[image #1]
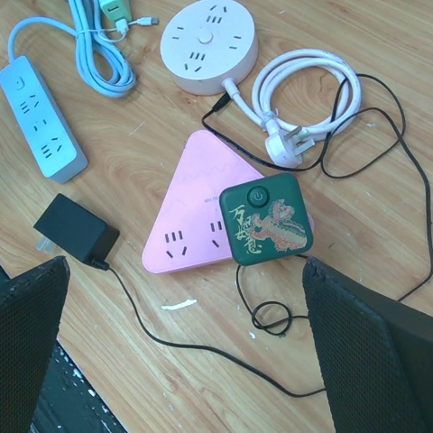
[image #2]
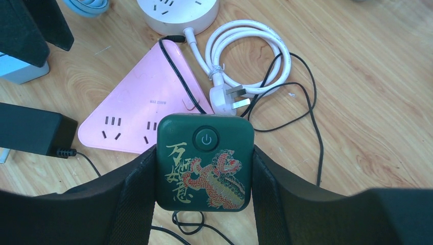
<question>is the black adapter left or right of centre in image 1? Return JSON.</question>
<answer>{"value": "left"}</answer>
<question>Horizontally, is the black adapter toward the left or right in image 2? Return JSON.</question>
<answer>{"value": "left"}</answer>
